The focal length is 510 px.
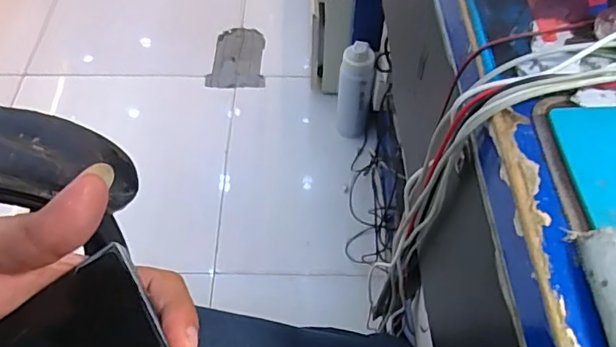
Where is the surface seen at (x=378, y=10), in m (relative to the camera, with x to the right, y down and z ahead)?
(0.146, -0.342, 1.094)

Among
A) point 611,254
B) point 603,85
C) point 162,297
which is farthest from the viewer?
point 603,85

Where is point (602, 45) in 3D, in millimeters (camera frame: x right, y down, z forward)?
(178, -78, 319)

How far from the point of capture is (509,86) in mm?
317

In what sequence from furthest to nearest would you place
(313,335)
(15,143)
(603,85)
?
(313,335), (15,143), (603,85)

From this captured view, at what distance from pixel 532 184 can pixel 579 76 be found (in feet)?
0.253

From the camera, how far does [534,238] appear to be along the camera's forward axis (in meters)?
0.265

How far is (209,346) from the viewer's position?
1.338 feet

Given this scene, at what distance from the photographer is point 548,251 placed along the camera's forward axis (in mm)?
259

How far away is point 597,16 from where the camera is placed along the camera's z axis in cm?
34.5

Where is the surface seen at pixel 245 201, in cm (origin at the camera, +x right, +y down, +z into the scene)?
(-21.8, 9.7, 173.9)

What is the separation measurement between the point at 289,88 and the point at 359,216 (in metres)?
0.513

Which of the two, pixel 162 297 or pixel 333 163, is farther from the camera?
pixel 333 163

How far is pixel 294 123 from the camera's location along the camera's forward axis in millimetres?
1557

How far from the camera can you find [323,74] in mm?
1401

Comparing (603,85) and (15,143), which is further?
(15,143)

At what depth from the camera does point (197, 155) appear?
168.6cm

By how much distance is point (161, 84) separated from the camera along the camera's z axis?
1.595 m

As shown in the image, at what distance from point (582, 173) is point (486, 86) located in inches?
3.28

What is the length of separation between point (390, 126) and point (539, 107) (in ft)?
3.064

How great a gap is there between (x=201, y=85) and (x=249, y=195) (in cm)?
41.3

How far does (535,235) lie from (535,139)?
0.212 feet

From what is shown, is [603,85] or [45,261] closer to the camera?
[45,261]
